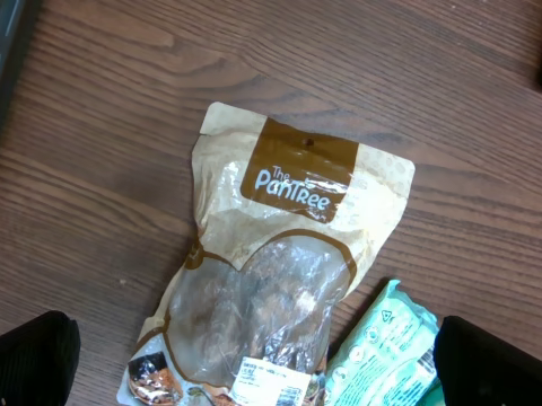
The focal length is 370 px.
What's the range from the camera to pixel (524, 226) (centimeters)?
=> Approx. 30.9 centimeters
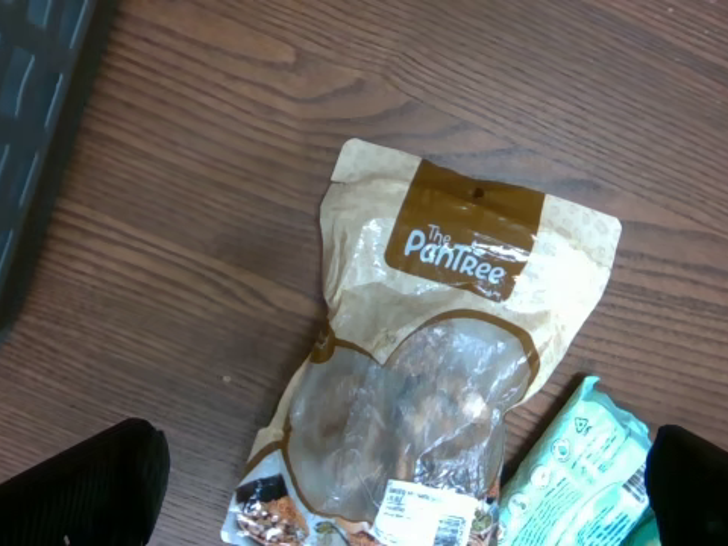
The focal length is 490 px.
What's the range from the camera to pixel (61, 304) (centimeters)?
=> Approx. 27.8 centimeters
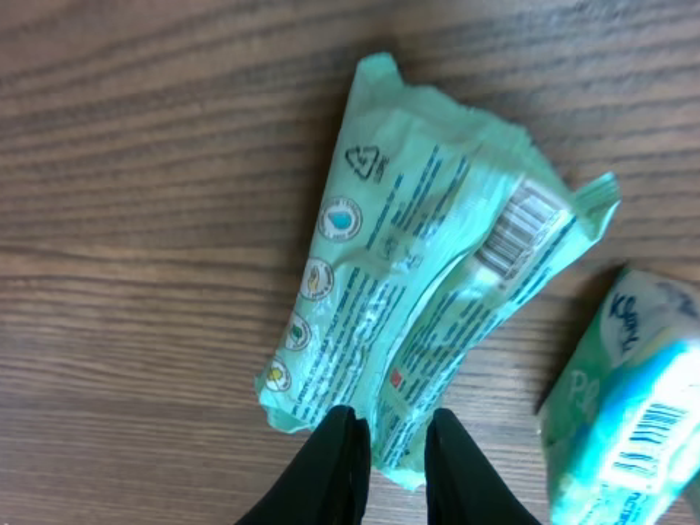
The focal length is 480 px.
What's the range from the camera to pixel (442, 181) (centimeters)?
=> Approx. 12.3 centimeters
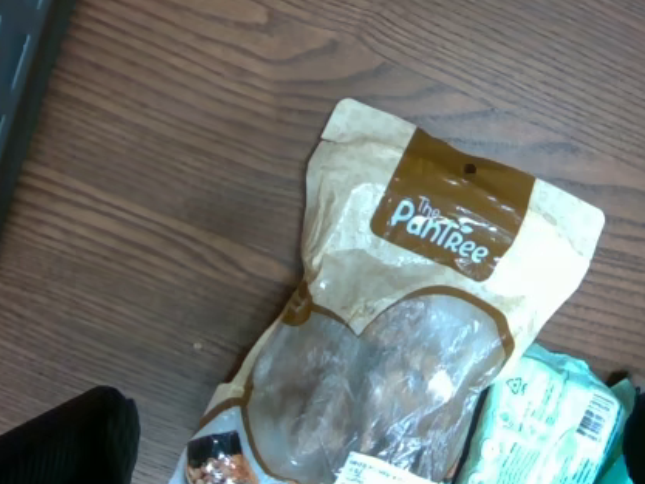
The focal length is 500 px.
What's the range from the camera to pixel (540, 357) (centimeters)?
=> Approx. 26.7 centimeters
